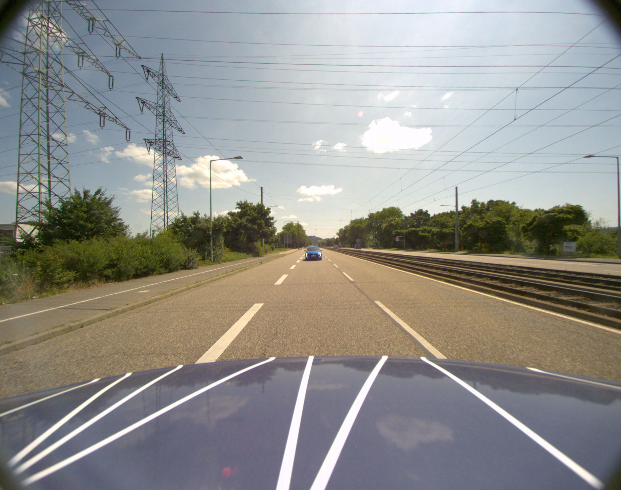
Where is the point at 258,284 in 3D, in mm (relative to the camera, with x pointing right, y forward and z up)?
(-2374, 9724, -1661)

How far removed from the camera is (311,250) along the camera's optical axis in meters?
24.2

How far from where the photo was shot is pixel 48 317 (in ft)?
16.9

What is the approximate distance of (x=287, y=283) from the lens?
9.56m

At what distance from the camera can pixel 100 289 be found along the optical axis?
831 centimetres

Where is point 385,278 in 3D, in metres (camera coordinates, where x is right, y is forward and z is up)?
(3.47, 10.31, -1.47)

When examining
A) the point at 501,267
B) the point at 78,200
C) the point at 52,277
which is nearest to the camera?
the point at 52,277

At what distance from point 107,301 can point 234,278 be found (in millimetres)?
5870

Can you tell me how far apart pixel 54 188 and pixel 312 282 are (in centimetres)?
3068

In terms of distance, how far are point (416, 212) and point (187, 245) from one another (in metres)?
70.2

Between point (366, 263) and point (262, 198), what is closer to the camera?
point (366, 263)

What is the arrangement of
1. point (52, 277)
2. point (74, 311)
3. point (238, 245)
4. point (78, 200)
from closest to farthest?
point (74, 311) < point (52, 277) < point (78, 200) < point (238, 245)

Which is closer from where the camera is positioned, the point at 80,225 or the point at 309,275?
the point at 309,275

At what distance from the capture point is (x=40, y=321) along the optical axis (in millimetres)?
4901

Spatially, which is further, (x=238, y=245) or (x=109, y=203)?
(x=238, y=245)

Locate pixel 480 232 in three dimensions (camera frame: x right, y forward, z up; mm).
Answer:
(24359, 31586, 2151)

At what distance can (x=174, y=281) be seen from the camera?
10.3 meters

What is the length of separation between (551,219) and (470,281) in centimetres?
2088

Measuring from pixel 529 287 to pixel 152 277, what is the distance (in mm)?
15962

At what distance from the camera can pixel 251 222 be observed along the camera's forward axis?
93.7 feet

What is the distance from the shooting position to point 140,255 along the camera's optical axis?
10.3 metres

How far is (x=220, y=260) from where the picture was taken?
19.1 meters

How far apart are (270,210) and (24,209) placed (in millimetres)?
23417
